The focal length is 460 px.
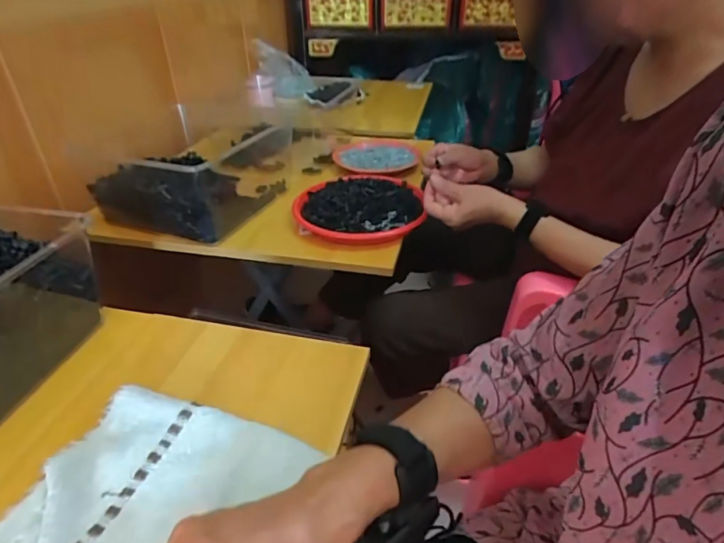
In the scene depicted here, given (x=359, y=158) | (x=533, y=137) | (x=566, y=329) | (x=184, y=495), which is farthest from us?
(x=533, y=137)

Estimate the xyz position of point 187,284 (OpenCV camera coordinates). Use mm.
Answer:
(-430, 31, 1144)

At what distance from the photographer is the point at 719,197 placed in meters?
0.230

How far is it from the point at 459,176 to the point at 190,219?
432 mm

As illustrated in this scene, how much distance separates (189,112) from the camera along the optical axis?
1.174 metres

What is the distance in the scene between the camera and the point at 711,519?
23.1cm

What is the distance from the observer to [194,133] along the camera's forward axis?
129.0 cm

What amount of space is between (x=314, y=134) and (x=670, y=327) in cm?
108.7

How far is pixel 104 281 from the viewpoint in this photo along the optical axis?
111.3cm

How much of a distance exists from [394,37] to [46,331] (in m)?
1.756

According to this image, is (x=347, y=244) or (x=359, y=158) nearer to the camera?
(x=347, y=244)

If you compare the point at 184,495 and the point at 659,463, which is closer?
the point at 659,463

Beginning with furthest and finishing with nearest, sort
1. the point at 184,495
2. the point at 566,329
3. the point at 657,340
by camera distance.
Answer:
the point at 184,495 → the point at 566,329 → the point at 657,340

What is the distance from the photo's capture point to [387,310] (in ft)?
2.554

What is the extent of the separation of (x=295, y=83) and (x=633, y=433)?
53.83 inches

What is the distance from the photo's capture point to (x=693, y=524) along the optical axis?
24.2cm

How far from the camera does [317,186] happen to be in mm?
890

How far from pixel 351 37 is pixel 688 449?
201.8cm

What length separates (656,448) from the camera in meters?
0.258

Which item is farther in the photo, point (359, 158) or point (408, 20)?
point (408, 20)

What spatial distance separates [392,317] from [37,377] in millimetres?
484

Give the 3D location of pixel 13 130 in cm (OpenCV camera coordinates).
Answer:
(-56.8, -22.9, 75.7)

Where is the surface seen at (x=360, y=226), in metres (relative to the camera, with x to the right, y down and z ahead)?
(-0.002, -0.073, 0.764)
